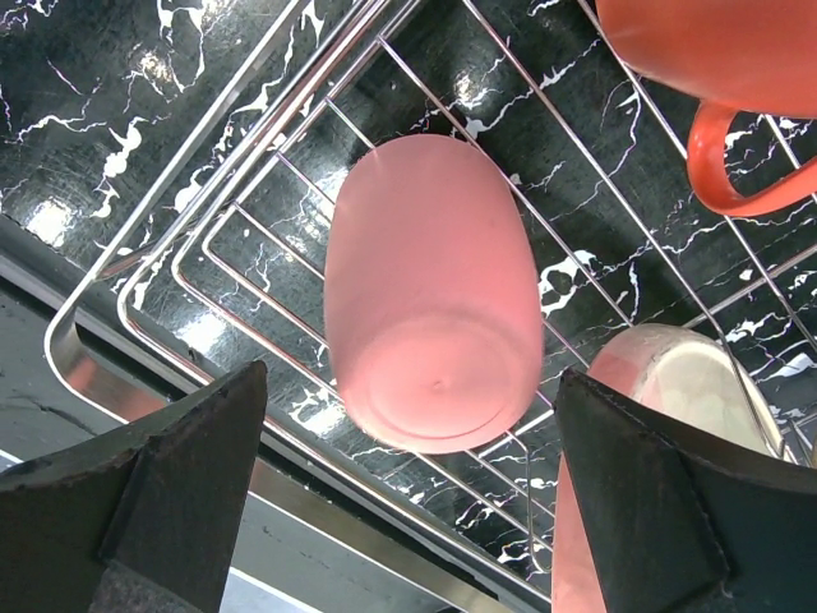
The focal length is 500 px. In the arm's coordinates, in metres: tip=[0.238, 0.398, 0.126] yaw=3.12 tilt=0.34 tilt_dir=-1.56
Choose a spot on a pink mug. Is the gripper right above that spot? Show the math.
Pink mug: pixel (432, 312)
Where the gripper would land: (407, 377)
Error right in the picture ~ 0.006 m
Error up in the picture ~ 0.033 m
Picture right, in the arm's axes = (cos(yaw), sin(yaw)) = (cos(3.12), sin(3.12)) = (-1.000, 0.022)
Picture up, in the arm's axes = (-sin(yaw), cos(yaw)) = (-0.022, -1.000)
Move = error right * picture right + error up * picture up = 0.006 * (-1.000, 0.022) + 0.033 * (-0.022, -1.000) = (-0.007, -0.033) m
Goal = tip + move = (0.238, 0.398) + (-0.007, -0.033) = (0.231, 0.365) m
Distance to move = sqrt((-0.007)**2 + (-0.033)**2) = 0.034 m
Lined up (within 0.02 m)? 0.034 >= 0.02, so no
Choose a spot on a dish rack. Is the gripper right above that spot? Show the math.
Dish rack: pixel (361, 38)
Where the gripper would land: (407, 377)
Error right in the picture ~ -0.019 m
Error up in the picture ~ 0.087 m
Picture right, in the arm's axes = (cos(yaw), sin(yaw)) = (cos(3.12), sin(3.12)) = (-1.000, 0.022)
Picture up, in the arm's axes = (-sin(yaw), cos(yaw)) = (-0.022, -1.000)
Move = error right * picture right + error up * picture up = -0.019 * (-1.000, 0.022) + 0.087 * (-0.022, -1.000) = (0.017, -0.087) m
Goal = tip + move = (0.238, 0.398) + (0.017, -0.087) = (0.255, 0.311) m
Distance to move = sqrt(0.017**2 + (-0.087)**2) = 0.089 m
Lined up (within 0.02 m)? 0.089 >= 0.02, so no
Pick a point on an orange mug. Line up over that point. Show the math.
Orange mug: pixel (735, 54)
Where the gripper would land: (407, 377)
Error right in the picture ~ 0.076 m
Error up in the picture ~ 0.085 m
Picture right, in the arm's axes = (cos(yaw), sin(yaw)) = (cos(3.12), sin(3.12)) = (-1.000, 0.022)
Picture up, in the arm's axes = (-sin(yaw), cos(yaw)) = (-0.022, -1.000)
Move = error right * picture right + error up * picture up = 0.076 * (-1.000, 0.022) + 0.085 * (-0.022, -1.000) = (-0.078, -0.083) m
Goal = tip + move = (0.238, 0.398) + (-0.078, -0.083) = (0.160, 0.315) m
Distance to move = sqrt((-0.078)**2 + (-0.083)**2) = 0.114 m
Already lined up (within 0.02 m)? 0.114 >= 0.02, so no
